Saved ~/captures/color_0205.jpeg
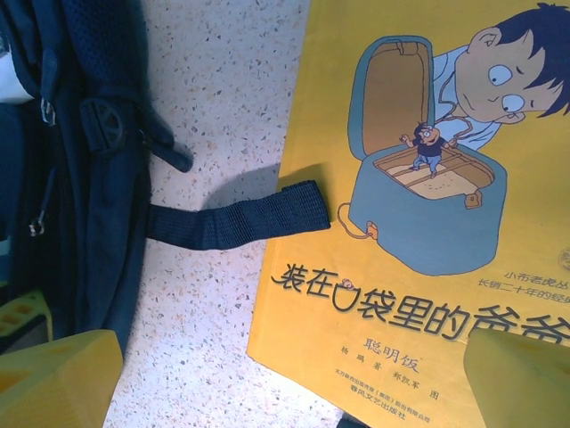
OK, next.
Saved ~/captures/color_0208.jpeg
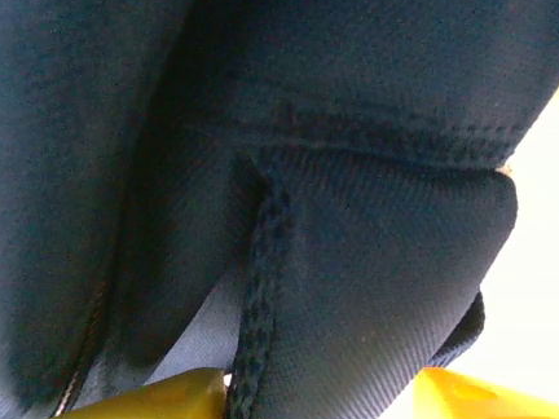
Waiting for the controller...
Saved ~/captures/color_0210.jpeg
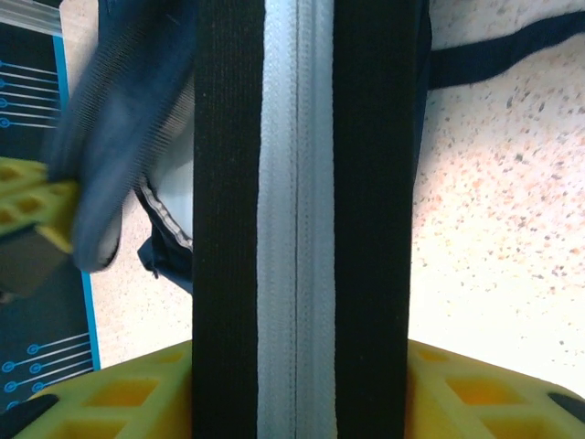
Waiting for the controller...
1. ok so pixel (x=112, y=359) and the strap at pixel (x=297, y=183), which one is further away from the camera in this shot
pixel (x=112, y=359)
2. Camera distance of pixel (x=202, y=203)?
0.067 metres
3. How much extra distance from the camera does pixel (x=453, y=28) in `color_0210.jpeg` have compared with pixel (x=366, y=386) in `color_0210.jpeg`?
0.152 metres
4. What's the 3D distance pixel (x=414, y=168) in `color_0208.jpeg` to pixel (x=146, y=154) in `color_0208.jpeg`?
0.038 metres
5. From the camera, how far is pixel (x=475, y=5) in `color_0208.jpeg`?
0.066 metres
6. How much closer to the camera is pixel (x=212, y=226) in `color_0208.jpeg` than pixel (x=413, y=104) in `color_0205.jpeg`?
0.070 metres
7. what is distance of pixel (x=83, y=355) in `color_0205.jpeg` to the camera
0.078 metres
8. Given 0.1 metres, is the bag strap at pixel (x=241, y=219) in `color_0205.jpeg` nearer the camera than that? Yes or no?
no
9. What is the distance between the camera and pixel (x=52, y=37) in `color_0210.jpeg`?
0.723 metres
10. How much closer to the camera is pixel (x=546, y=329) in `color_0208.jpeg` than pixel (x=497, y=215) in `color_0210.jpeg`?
0.076 metres
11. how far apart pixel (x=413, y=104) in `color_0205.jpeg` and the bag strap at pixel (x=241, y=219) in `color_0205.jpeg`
0.105 metres
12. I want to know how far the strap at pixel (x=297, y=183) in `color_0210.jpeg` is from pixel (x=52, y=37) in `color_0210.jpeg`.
0.904 metres
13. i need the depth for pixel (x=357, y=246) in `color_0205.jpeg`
0.164 metres
